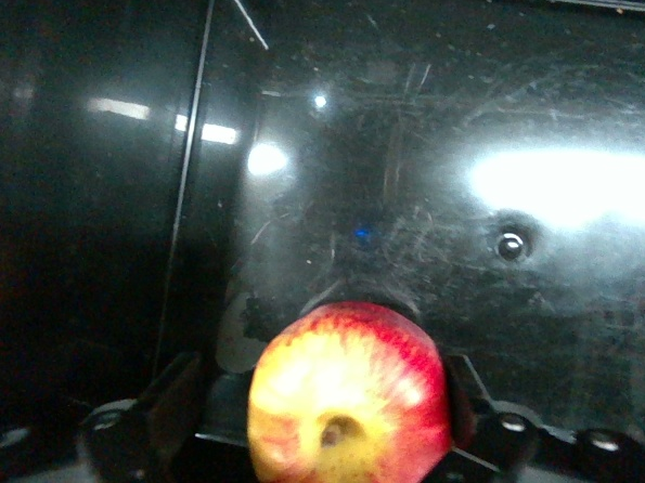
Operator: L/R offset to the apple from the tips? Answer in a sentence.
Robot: In the left-right direction, the apple is displaced from the claw by 10 mm to the right.
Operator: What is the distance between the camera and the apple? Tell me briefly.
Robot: The camera is separated from the apple by 116 mm.
